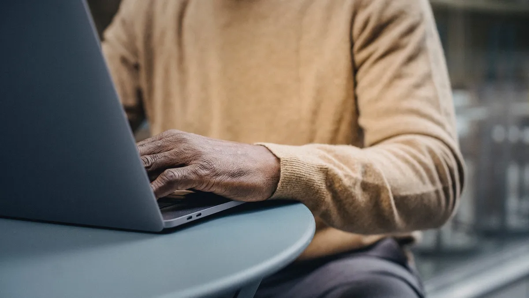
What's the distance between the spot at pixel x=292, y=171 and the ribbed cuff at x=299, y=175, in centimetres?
1.1 cm
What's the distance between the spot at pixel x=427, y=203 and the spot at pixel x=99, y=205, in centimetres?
47.2 cm
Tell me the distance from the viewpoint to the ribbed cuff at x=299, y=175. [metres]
0.718 m
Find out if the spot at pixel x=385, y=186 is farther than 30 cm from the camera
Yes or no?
yes
